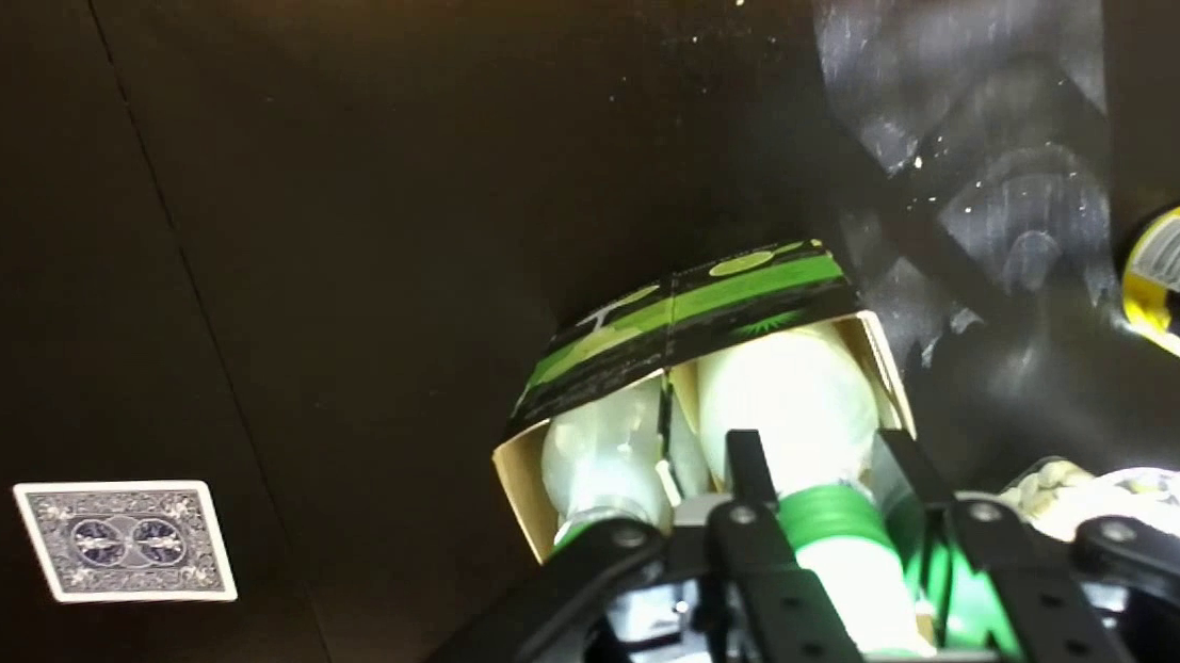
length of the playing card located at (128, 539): 3.6 in
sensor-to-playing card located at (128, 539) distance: 14.4 in
